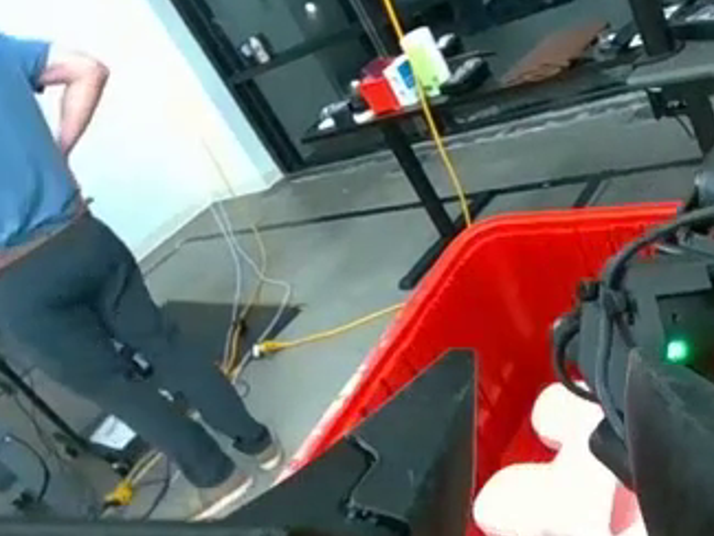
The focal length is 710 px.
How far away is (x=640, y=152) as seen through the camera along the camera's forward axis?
3178 mm

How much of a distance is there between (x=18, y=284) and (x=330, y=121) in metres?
1.236

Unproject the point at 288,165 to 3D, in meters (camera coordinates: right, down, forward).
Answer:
(-0.514, -0.816, 5.845)

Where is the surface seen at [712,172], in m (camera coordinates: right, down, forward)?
(0.202, -0.055, 0.377)

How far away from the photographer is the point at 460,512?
0.084 meters

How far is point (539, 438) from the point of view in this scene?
0.708 m

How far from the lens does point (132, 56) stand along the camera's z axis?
16.721 feet

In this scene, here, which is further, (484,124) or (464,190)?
(484,124)

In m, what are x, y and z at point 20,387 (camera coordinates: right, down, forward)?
(-1.432, 0.519, 3.405)

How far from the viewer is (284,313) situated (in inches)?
149.73

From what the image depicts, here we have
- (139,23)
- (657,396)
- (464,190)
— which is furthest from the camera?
(139,23)

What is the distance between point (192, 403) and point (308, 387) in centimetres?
58.1

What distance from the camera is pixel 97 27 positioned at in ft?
16.138

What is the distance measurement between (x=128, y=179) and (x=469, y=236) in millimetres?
4695

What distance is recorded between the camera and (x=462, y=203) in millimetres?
3592

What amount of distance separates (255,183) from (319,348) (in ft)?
8.682

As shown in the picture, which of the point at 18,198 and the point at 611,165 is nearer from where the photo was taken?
the point at 18,198

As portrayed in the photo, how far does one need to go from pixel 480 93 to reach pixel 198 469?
163.6cm

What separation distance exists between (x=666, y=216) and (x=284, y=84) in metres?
5.053

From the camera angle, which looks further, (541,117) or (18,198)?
(541,117)

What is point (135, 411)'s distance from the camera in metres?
2.505

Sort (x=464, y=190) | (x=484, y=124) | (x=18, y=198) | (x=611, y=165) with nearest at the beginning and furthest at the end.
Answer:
(x=18, y=198)
(x=611, y=165)
(x=464, y=190)
(x=484, y=124)

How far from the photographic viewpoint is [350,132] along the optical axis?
2.859m
